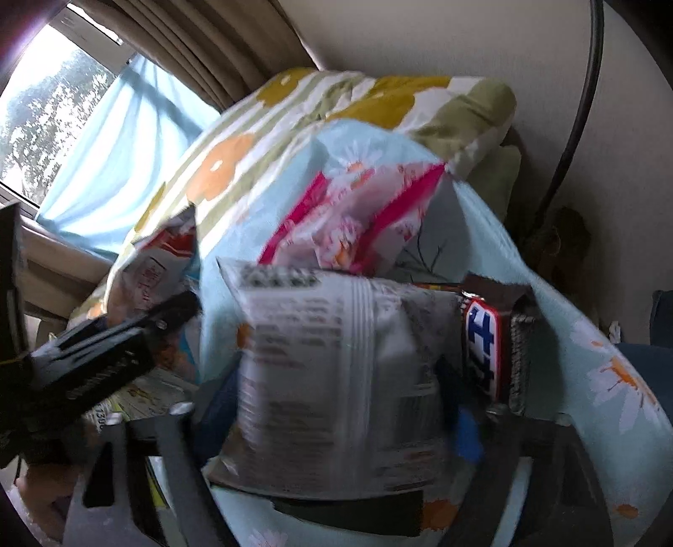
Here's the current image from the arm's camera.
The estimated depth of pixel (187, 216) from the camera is 14 centimetres.
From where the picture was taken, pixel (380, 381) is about 7 centimetres away.
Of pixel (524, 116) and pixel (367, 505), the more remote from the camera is pixel (524, 116).
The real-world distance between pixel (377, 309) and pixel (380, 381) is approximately 2 centimetres.
